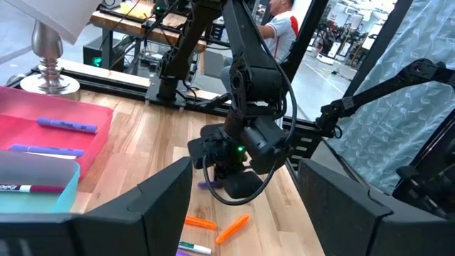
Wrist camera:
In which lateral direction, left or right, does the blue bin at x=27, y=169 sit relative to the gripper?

left

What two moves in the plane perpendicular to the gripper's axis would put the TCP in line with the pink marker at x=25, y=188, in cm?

left 33.9 / down 16.0

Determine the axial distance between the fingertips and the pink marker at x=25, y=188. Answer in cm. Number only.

21.6

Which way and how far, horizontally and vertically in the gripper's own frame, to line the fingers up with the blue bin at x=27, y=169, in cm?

left 33.6 / down 13.0

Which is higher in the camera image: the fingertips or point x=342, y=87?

point x=342, y=87

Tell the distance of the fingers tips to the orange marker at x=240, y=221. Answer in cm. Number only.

36.6

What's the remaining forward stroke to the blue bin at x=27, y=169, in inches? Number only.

8.9

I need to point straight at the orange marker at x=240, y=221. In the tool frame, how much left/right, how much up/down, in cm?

right 1.1 / down 25.9

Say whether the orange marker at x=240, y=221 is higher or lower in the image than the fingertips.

lower

